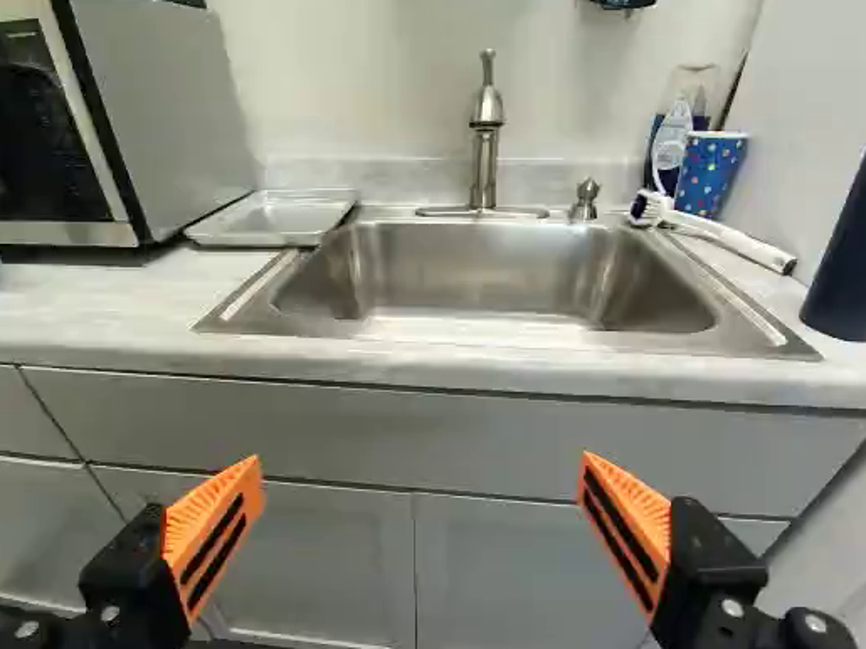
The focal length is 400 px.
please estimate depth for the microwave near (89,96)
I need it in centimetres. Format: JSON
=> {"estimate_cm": 46.8}
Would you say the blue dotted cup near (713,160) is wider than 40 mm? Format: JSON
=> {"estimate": true}
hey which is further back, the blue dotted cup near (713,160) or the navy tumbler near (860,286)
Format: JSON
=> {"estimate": "blue dotted cup"}
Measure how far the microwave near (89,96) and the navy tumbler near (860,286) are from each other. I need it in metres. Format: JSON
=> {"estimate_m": 0.853}
